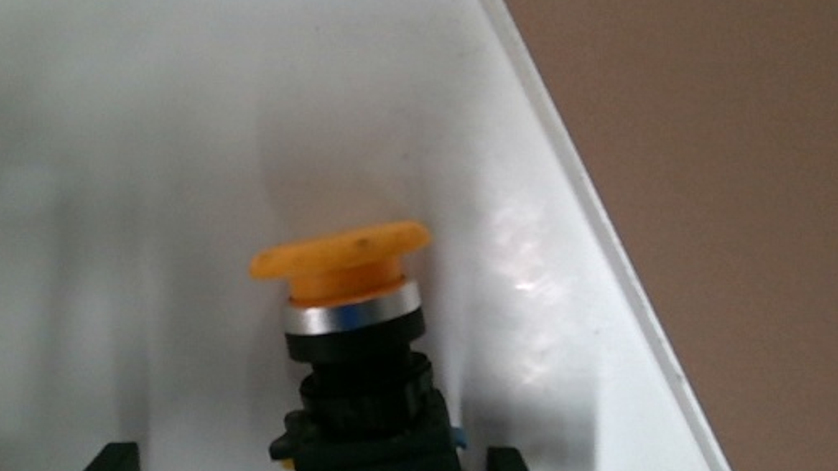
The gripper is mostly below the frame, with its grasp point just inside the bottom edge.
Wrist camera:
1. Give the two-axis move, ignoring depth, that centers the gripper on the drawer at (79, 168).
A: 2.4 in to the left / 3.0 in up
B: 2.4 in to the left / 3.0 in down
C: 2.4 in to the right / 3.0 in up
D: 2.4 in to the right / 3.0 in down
A
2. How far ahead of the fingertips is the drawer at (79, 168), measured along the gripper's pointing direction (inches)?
0.2 in
